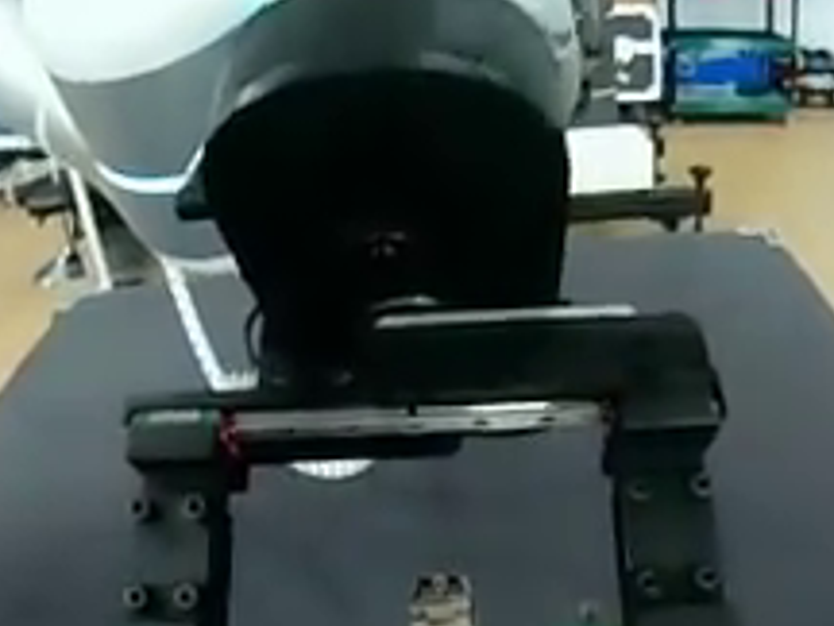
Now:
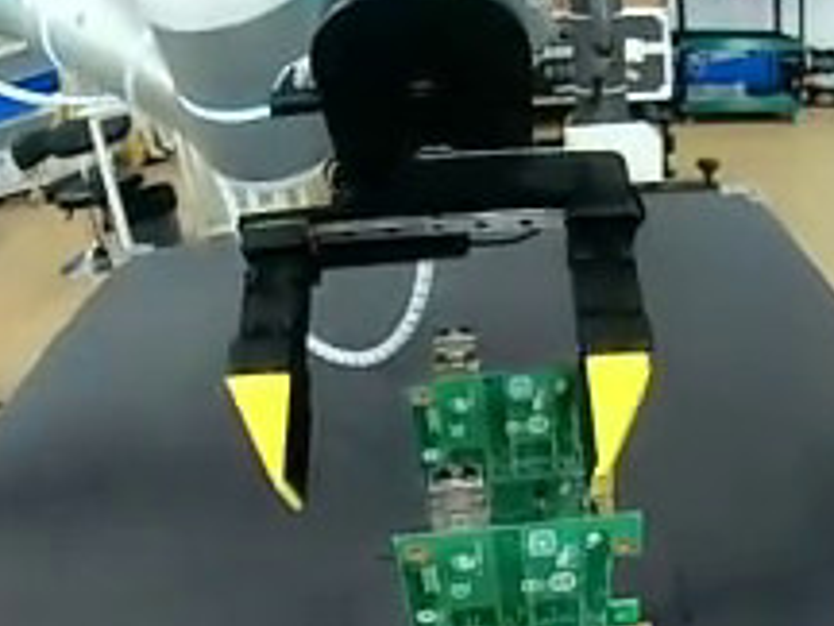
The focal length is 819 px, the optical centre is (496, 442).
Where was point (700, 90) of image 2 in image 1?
[690, 90]
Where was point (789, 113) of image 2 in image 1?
[780, 115]
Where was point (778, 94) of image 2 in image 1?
[768, 95]
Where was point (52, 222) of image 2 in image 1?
[24, 226]
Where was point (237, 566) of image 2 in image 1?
out of view
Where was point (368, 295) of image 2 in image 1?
hidden
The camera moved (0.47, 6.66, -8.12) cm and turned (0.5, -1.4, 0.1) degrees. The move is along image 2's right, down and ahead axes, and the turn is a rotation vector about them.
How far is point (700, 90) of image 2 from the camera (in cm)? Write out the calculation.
In image 1: (690, 90)
Lens distortion: too large to triangulate
Estimated depth: about 353.4 cm
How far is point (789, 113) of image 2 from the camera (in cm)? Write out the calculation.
In image 1: (780, 115)
Lens distortion: too large to triangulate
Estimated depth: about 357.2 cm
